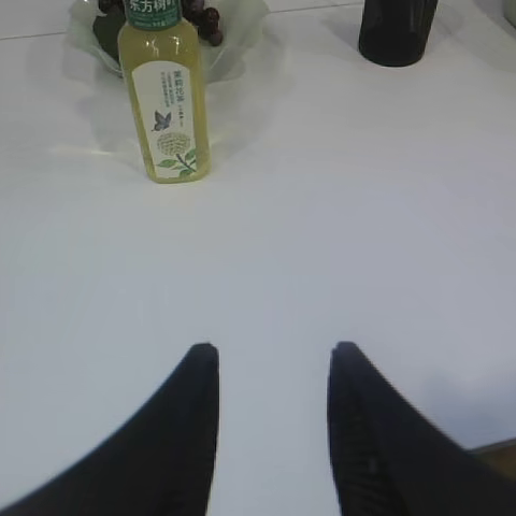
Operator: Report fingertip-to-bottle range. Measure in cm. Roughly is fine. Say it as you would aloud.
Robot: Thirty-four centimetres.
